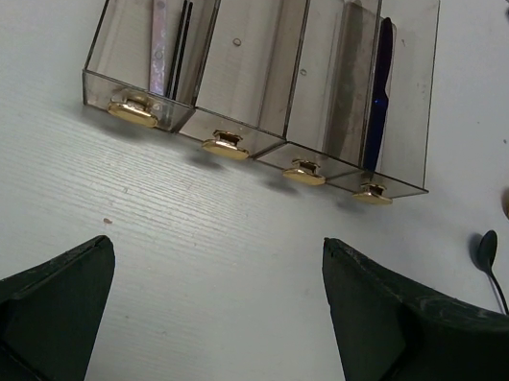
lateral gap to the dark spoon at (x=487, y=250) ... right by 31.5 cm
